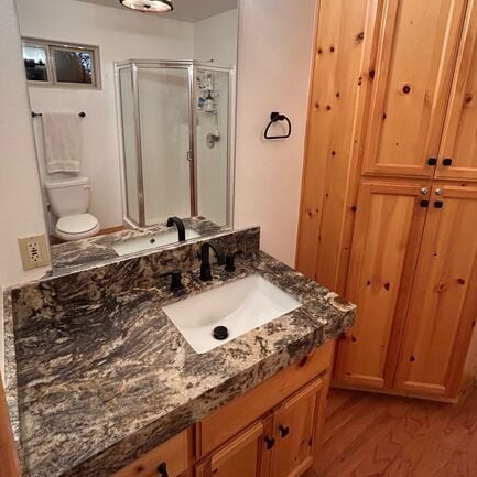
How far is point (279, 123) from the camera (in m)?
1.455
